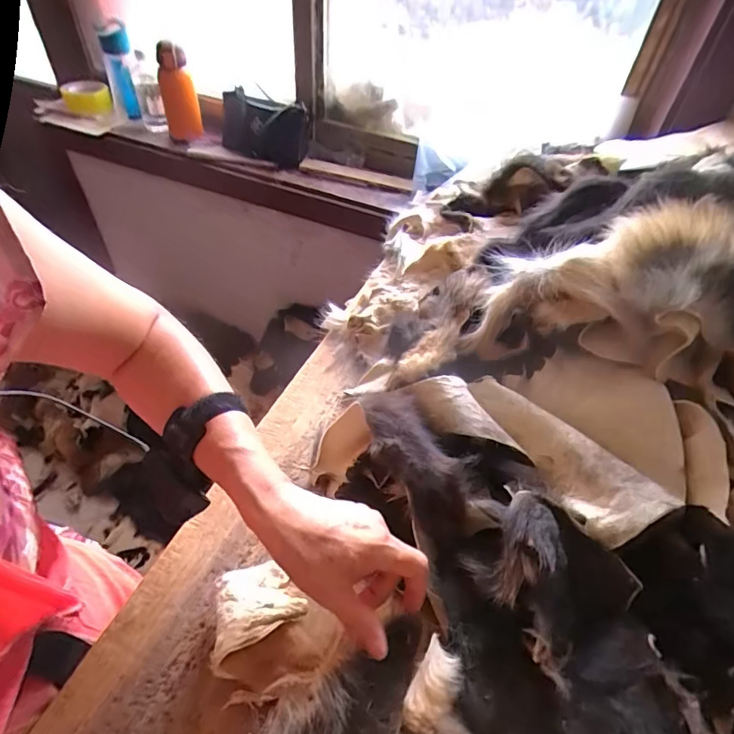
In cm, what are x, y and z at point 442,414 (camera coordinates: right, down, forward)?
(7.2, 4.5, 43.4)

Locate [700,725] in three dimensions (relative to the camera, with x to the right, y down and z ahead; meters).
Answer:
(0.210, 0.226, 0.289)

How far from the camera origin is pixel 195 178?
3.422ft

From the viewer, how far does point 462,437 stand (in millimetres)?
421

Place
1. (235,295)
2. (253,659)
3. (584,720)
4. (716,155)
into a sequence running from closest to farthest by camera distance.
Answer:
(584,720) → (253,659) → (716,155) → (235,295)

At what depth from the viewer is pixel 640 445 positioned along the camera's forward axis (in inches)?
15.35

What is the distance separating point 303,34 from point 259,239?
0.420 meters

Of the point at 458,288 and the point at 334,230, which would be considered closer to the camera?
the point at 458,288

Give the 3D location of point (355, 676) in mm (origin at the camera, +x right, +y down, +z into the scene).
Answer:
(-8, 212, 315)

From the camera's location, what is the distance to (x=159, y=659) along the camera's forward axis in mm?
356

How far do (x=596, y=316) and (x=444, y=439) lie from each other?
0.602 ft

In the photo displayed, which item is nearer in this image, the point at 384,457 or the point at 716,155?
the point at 384,457

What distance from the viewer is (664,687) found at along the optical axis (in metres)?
0.302

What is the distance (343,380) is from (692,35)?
2.525 ft

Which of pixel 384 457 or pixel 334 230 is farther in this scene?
pixel 334 230

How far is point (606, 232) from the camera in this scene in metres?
0.432

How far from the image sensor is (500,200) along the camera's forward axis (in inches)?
28.48

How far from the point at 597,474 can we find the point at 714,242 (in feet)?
0.671

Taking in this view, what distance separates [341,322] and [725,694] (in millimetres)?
493

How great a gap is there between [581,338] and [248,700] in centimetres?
41.0

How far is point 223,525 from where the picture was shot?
43.1 centimetres

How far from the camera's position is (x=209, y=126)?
106.6 centimetres

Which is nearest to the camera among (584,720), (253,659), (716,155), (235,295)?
(584,720)
